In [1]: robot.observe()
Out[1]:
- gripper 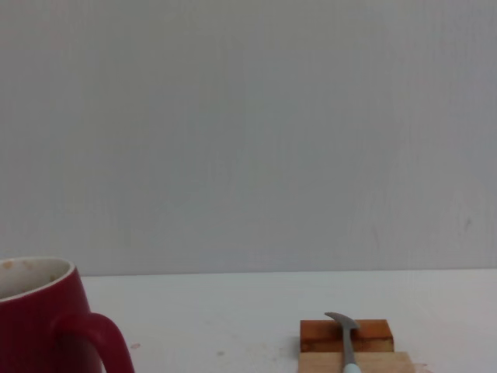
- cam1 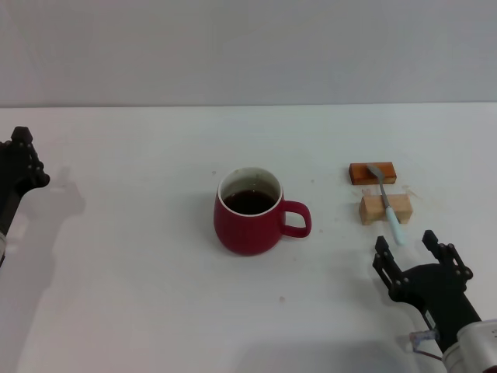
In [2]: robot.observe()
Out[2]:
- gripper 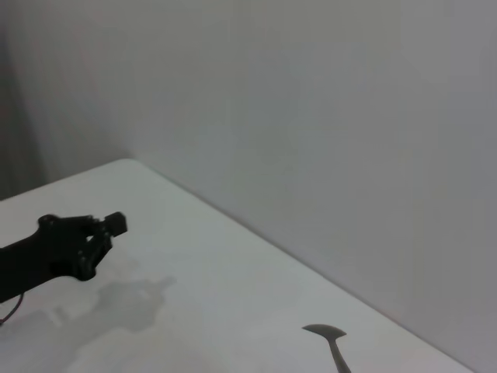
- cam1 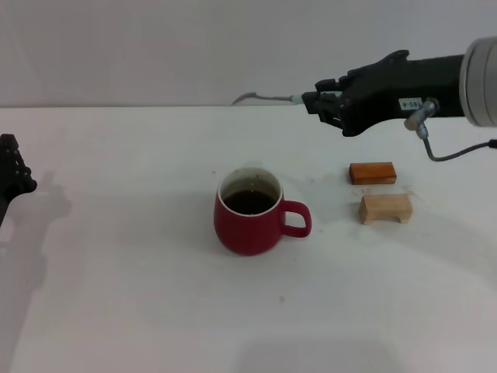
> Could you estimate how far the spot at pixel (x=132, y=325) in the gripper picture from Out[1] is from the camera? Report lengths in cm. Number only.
38.9
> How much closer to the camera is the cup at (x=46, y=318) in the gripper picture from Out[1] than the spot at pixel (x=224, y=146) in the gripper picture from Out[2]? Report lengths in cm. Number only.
41.1
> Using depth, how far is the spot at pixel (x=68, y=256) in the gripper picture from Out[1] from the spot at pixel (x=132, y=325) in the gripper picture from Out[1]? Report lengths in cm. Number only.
17.0
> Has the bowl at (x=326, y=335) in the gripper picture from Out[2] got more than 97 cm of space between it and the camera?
No
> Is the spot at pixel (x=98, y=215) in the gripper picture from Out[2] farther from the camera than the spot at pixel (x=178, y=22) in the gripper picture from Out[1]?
Yes
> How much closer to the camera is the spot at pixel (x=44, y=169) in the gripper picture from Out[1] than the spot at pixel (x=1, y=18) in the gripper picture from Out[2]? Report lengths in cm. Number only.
56.9
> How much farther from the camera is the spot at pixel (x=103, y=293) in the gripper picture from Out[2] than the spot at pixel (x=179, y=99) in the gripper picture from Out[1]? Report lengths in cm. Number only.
10.3
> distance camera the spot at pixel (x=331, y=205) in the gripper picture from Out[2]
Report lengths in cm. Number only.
51.9
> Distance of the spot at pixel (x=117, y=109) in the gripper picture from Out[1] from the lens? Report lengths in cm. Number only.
47.0
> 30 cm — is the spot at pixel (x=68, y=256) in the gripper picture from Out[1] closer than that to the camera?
No
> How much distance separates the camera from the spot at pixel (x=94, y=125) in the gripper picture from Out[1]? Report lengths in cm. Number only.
47.6
